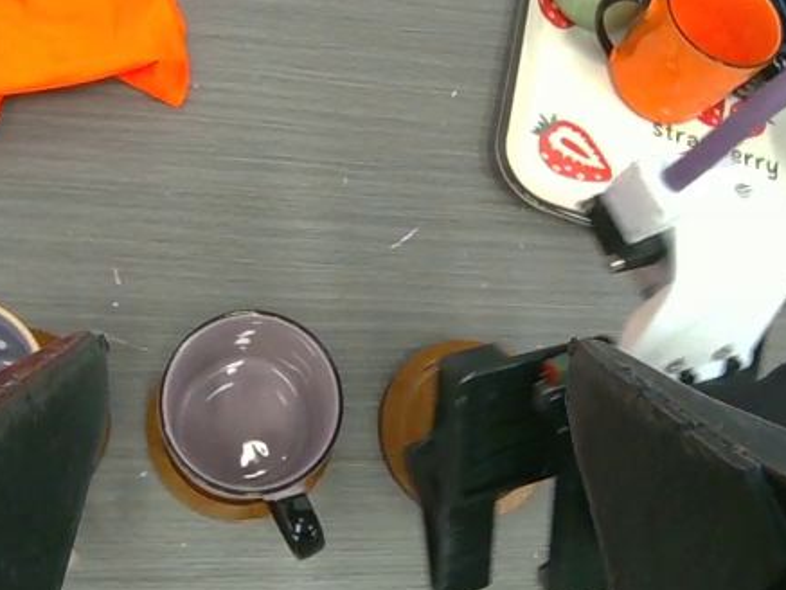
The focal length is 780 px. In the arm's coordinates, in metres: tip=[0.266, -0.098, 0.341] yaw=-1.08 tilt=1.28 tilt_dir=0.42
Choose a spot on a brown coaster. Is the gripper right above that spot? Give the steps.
Brown coaster: pixel (409, 398)
Where the gripper would land: (233, 490)
Gap right in the image ≈ 0.110 m
Gap up in the image ≈ 0.066 m
Image right, in the arm's axes = (cos(yaw), sin(yaw)) = (cos(-1.08), sin(-1.08)) = (0.471, -0.882)
Image up, in the arm's axes = (-sin(yaw), cos(yaw)) = (0.882, 0.471)
Move = gap right · image right + gap up · image up = 0.110 · (0.471, -0.882) + 0.066 · (0.882, 0.471) = (0.110, -0.066) m
Goal = tip + move = (0.266, -0.098) + (0.110, -0.066) = (0.376, -0.164) m
Length of the move = √(0.110² + (-0.066)²) = 0.128 m
Lined up (within 0.02 m)? 0.128 ≥ 0.02, so no
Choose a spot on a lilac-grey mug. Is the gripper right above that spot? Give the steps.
Lilac-grey mug: pixel (250, 391)
Where the gripper would land: (233, 490)
Gap right in the image ≈ 0.013 m
Gap up in the image ≈ 0.065 m
Image right, in the arm's axes = (cos(yaw), sin(yaw)) = (cos(-1.08), sin(-1.08)) = (0.471, -0.882)
Image up, in the arm's axes = (-sin(yaw), cos(yaw)) = (0.882, 0.471)
Move = gap right · image right + gap up · image up = 0.013 · (0.471, -0.882) + 0.065 · (0.882, 0.471) = (0.063, 0.019) m
Goal = tip + move = (0.266, -0.098) + (0.063, 0.019) = (0.329, -0.079) m
Length of the move = √(0.063² + 0.019²) = 0.066 m
Lined up (within 0.02 m)? 0.066 ≥ 0.02, so no
